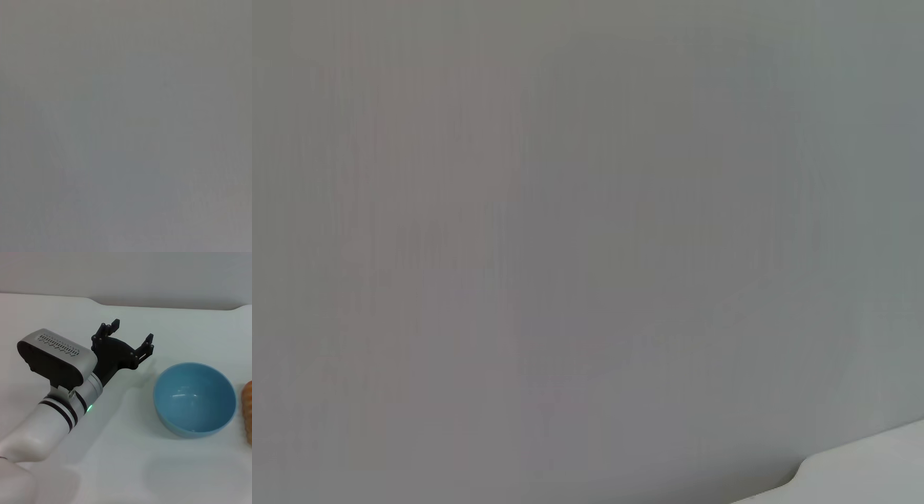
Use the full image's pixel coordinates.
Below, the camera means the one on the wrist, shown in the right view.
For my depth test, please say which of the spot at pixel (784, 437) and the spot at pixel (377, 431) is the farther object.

The spot at pixel (784, 437), by depth.

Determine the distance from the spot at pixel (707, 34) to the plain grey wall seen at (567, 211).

15.2 cm or so.

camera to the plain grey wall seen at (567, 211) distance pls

It's about 39.6 cm away.

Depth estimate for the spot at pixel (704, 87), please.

Roughly 43.0 cm.

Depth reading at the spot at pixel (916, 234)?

Close to 54.4 cm.

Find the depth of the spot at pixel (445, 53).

Roughly 35.1 cm from the viewpoint.

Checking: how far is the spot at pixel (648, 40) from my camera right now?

I'd say 40.6 cm.

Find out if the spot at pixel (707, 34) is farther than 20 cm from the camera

yes

